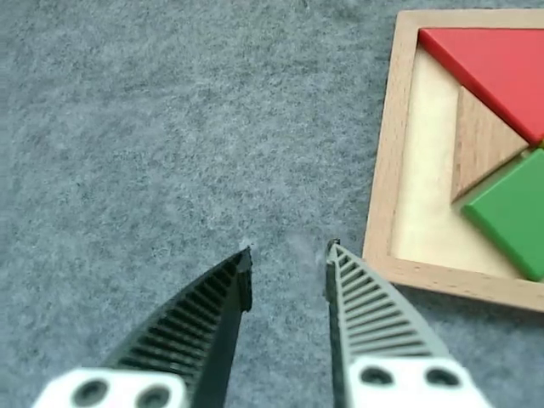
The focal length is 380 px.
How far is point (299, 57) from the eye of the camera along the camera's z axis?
190 millimetres

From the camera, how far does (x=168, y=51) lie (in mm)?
214

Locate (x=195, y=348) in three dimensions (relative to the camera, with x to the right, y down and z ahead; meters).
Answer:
(-0.017, 0.033, 0.088)

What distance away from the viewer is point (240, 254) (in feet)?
0.419

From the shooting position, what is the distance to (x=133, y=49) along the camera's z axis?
22.1cm

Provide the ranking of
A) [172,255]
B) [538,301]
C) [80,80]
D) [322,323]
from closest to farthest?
[538,301]
[322,323]
[172,255]
[80,80]

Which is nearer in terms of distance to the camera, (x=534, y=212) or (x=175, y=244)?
(x=534, y=212)

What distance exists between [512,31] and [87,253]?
0.216 m

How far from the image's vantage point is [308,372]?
15.0 centimetres

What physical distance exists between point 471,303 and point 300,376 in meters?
0.070

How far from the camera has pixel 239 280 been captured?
4.70 inches

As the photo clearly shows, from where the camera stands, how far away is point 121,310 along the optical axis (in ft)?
0.592

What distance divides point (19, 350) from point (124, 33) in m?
0.181

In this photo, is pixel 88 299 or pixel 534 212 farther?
pixel 88 299

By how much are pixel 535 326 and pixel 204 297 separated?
115 mm

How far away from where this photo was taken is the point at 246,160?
0.183m

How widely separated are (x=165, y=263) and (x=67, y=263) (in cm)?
5.6

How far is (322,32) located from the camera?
190 mm

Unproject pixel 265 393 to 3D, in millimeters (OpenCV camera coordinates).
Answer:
(-2, 75, 153)

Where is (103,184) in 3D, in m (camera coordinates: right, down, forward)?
(-0.088, -0.011, 0.202)

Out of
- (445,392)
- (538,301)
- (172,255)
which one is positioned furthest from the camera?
(172,255)

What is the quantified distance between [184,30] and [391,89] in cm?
12.2

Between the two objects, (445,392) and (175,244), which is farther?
(175,244)
